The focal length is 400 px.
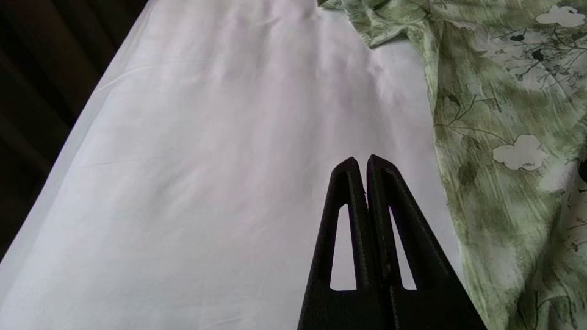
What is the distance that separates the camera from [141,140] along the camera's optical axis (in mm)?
413

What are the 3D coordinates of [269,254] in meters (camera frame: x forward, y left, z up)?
(0.316, 0.018, -0.072)

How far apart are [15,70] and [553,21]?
49.29 inches

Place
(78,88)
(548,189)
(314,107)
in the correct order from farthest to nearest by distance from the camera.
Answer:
(78,88) → (314,107) → (548,189)

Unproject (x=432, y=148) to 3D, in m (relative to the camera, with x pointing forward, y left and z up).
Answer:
(0.353, -0.127, 0.015)

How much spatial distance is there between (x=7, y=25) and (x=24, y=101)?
19.2 centimetres

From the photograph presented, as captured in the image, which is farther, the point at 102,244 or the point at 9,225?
the point at 9,225

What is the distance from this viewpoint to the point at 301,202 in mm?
343

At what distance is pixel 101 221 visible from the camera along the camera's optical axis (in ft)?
1.171

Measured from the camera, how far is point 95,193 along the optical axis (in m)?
0.371

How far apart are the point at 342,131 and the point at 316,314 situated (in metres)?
0.319

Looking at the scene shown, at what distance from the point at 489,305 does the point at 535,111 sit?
0.691 ft

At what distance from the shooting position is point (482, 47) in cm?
44.2

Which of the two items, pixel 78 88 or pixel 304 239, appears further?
pixel 78 88

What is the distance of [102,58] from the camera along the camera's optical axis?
1.424 metres

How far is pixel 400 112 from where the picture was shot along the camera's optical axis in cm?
39.4

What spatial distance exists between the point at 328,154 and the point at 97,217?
21.1cm

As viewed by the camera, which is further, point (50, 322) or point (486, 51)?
point (486, 51)

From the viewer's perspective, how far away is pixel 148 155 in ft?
1.320

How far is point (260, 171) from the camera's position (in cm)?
37.4

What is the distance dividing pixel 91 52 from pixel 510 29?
1257 mm

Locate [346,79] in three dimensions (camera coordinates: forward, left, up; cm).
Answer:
(44.4, -6.0, 9.4)

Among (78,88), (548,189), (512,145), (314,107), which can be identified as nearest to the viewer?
(548,189)
